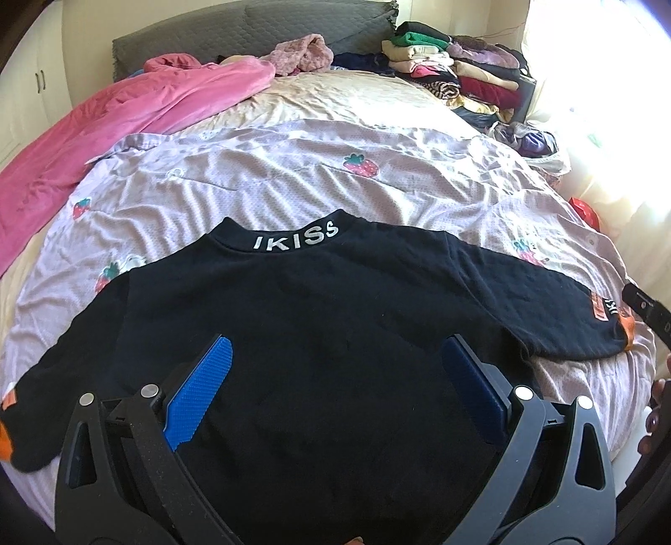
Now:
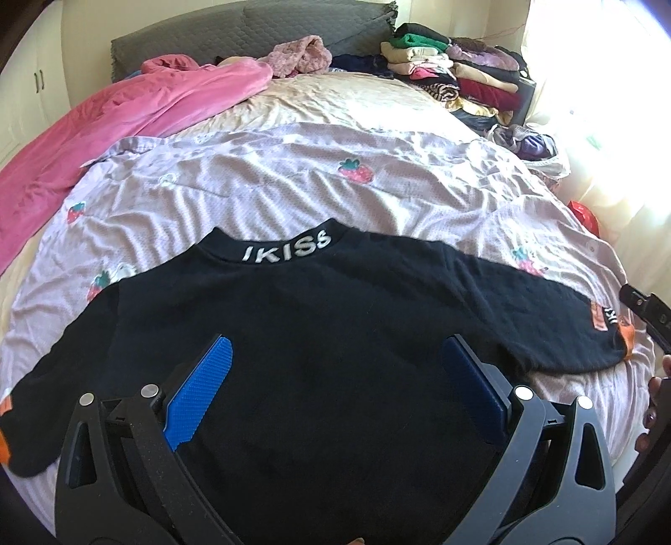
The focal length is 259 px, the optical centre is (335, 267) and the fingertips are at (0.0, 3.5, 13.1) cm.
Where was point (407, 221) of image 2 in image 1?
[411, 213]
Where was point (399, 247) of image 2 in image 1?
[404, 237]
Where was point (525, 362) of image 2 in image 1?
[528, 346]
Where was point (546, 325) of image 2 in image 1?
[548, 313]
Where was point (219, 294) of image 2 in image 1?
[231, 282]
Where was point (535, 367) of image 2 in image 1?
[538, 351]
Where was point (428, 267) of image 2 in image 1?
[433, 255]
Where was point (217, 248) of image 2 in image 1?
[227, 238]
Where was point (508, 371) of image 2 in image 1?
[511, 360]
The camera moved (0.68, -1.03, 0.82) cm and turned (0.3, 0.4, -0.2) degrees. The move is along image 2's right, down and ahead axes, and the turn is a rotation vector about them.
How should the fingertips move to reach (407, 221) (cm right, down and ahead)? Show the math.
Match in image 1: (411, 213)
Lens distortion: small
Corrected for the turn = (411, 213) rotated by (-0.3, -0.4, 0.2) degrees = (409, 215)
Parallax in y = 215 - 221 = -6 px, too small to triangulate
Depth: about 31.5 cm
Right of the camera: about 9.1 cm
Down from the camera: about -5.8 cm
Offset = (right, down, depth) - fingertips = (9.1, -5.8, 31.5) - (0.0, 3.5, 13.1) = (9.1, -9.3, 18.4) cm
Between the fingers? no
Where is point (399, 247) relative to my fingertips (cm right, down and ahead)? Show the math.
Match in image 1: (404, 237)
Lens distortion: small
Corrected for the turn = (404, 237) rotated by (-0.3, -0.4, 0.2) degrees = (402, 239)
Parallax in y = 239 - 247 = -8 px, too small to triangulate
Depth: about 27.5 cm
Right of the camera: about 7.0 cm
Down from the camera: about -2.1 cm
Offset = (right, down, depth) - fingertips = (7.0, -2.1, 27.5) - (0.0, 3.5, 13.1) = (7.0, -5.6, 14.4) cm
Between the fingers? no
